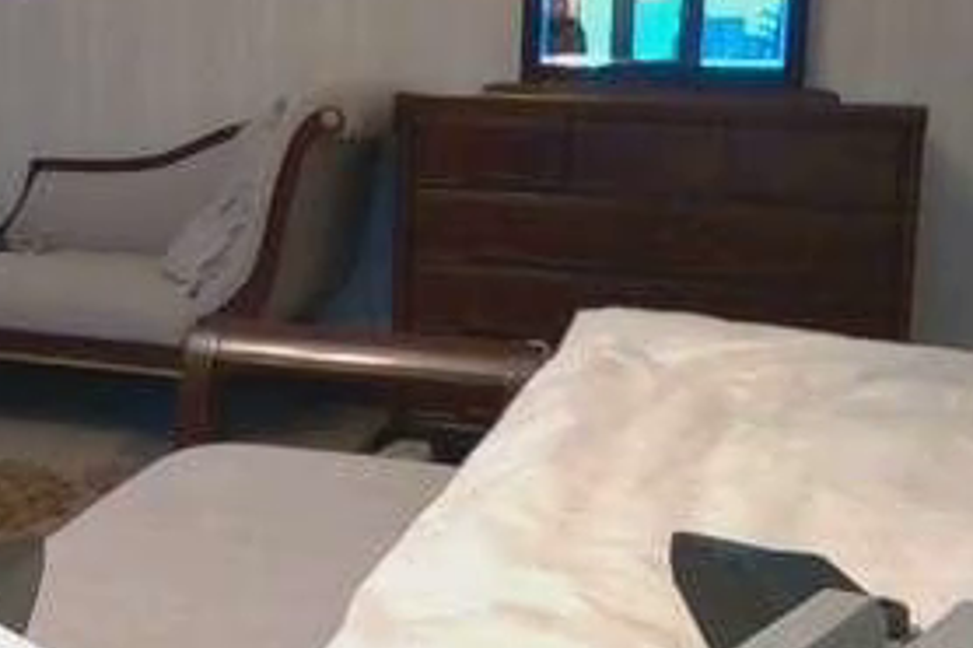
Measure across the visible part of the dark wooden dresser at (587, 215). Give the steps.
Physical size ≈ 111.0 cm
Opposite edges: (397, 215), (915, 215)
Apparent size = 915 - 397 = 518 px
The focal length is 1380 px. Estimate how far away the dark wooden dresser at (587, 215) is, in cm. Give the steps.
Depth = focal length · physical size / apparent size = 1380 · 111.0 / 518 = 295.7 cm
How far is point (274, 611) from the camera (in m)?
1.224
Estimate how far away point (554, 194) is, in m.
3.093
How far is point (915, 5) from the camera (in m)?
3.267
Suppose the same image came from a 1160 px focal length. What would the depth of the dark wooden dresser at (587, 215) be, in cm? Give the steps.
Depth = focal length · physical size / apparent size = 1160 · 111.0 / 518 = 248.6 cm
